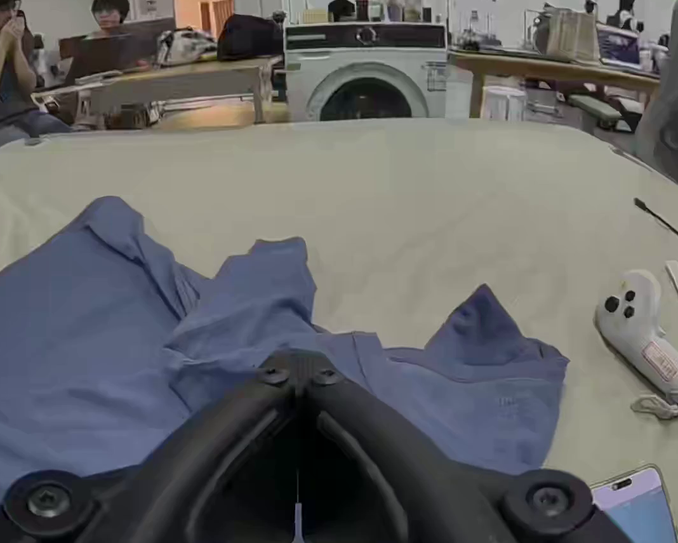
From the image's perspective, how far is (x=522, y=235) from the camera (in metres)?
0.417

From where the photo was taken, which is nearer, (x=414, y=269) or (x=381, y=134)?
(x=414, y=269)

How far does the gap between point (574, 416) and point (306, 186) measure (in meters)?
0.460

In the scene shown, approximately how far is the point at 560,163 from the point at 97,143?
3.845 ft

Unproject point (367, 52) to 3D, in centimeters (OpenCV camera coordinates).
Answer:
(11.7, -73.7, 107.5)

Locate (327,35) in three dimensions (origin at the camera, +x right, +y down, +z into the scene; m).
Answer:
(-0.023, -0.797, 1.047)

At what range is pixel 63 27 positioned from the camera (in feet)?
10.855

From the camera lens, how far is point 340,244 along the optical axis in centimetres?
40.7

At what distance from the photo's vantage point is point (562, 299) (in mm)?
319

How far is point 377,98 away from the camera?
120.6cm

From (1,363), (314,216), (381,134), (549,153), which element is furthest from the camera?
(381,134)

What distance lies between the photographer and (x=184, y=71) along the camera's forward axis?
3.156 ft

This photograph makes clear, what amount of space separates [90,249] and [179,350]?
9.30 inches

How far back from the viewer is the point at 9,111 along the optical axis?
41.65 inches

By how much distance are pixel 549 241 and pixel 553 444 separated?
0.895ft

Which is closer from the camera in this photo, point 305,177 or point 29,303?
point 29,303

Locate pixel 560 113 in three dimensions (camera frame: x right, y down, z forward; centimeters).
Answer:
(260.1, -163.2, 339.1)

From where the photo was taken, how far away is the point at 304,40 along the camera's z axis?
3.477ft

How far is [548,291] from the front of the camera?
331 millimetres

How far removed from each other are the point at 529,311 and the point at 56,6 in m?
6.236

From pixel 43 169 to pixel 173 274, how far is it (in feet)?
2.159

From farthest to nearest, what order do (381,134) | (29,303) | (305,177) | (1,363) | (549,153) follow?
(381,134)
(549,153)
(305,177)
(29,303)
(1,363)

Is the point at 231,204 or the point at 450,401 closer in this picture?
the point at 450,401
